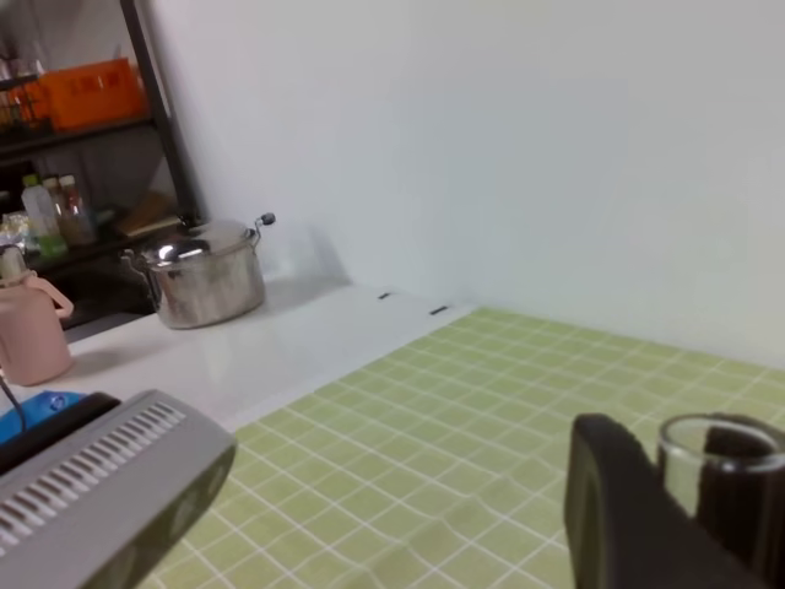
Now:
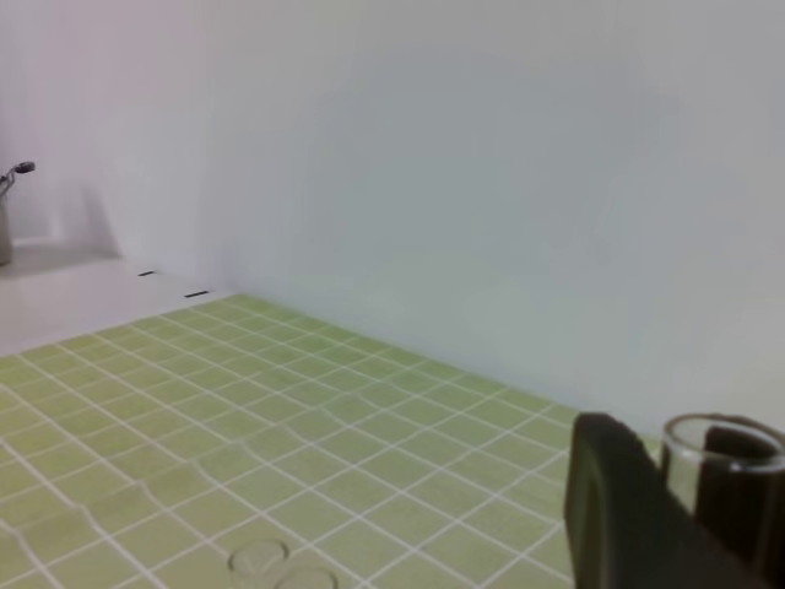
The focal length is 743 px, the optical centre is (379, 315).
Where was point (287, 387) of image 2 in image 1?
[572, 388]
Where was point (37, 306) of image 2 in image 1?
[316, 337]
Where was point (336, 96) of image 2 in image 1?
[572, 135]
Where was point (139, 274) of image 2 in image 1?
[377, 297]
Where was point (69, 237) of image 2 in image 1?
[299, 270]
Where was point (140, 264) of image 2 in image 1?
[373, 288]
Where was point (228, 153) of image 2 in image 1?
[461, 190]
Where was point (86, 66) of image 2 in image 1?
[310, 127]
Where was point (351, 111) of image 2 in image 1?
[588, 146]
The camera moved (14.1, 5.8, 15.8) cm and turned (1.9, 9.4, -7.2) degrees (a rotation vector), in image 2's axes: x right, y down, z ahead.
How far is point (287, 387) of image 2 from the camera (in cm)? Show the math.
Same point in image 1: (572, 388)
Lens distortion: small
Corrected for the turn = (572, 388) rotated by (-1.9, -9.4, 7.2) degrees = (435, 426)
Parallax in x = 435 - 287 = 148 px
Pixels from centre = 435 - 379 = 56 px
Depth = (focal length * move right - pixels from centre * move ahead) / parallax = (743 * 14.1 - 56 * 15.8) / 148 = (10476.3 - 884.8) / 148 = 9591.5 / 148 = 64.8 cm
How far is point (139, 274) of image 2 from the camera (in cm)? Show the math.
Same point in image 1: (377, 297)
Lens distortion: small
Corrected for the turn = (377, 297) rotated by (-1.9, -9.4, 7.2) degrees = (255, 314)
Parallax in x = 255 - 139 = 116 px
Pixels from centre = 255 - 379 = -124 px
Depth = (focal length * move right - pixels from centre * move ahead) / parallax = (743 * 14.1 - (-124) * 15.8) / 116 = (10476.3 - (-1959.2)) / 116 = 12435.5 / 116 = 107.2 cm
